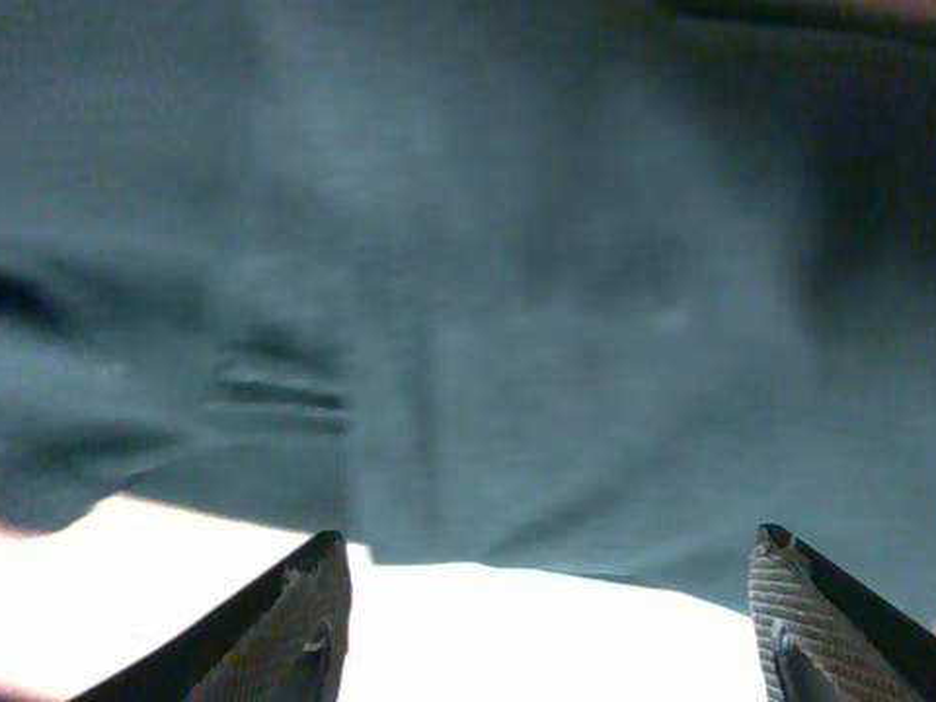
How much lateral travel brings the tool tip in line with the dark cloth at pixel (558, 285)? Answer: Right by 0.1 inches
How far does the hand have to reach forward to get level with the dark cloth? Answer: 3.1 inches
